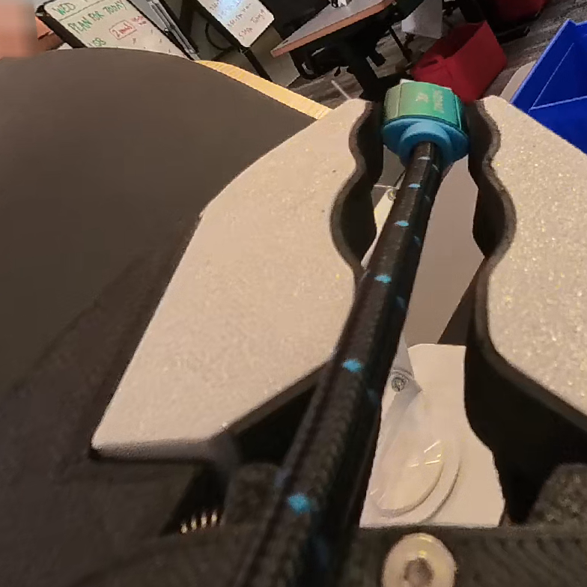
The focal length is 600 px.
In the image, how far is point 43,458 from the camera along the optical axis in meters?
0.07

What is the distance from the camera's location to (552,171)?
0.304 ft

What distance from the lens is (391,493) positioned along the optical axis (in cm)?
45.9

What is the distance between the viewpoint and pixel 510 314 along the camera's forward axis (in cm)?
7.5

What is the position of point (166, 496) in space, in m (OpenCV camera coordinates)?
(-0.011, 0.018, 0.068)

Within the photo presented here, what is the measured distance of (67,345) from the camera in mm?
83

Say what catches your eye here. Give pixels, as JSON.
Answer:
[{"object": "black braided HDMI cable", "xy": [373, 287]}]

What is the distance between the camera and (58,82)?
0.51 m

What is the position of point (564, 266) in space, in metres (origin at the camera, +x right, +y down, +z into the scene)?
(0.038, -0.004, 0.079)

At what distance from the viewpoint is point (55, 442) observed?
7.4 cm

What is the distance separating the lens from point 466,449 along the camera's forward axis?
1.465 ft
